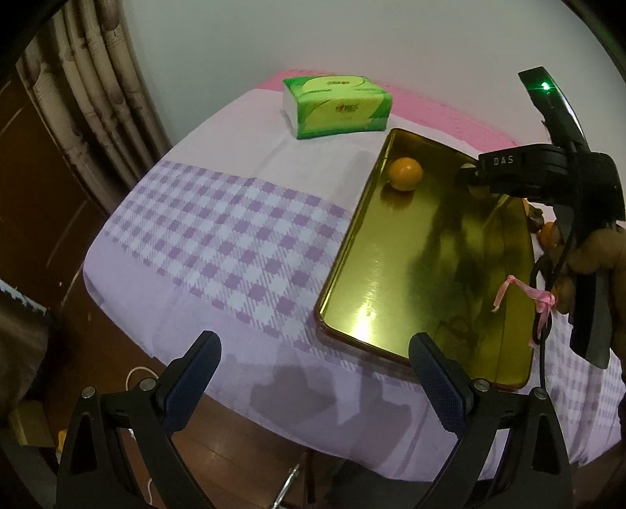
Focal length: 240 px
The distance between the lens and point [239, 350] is 17.3 centimetres.
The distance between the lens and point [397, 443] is 13.9 centimetres.
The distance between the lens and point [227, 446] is 54.2 centimetres.
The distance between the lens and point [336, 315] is 18.4 centimetres.
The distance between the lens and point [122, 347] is 65.0 centimetres.
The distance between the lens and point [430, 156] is 23.9 centimetres.
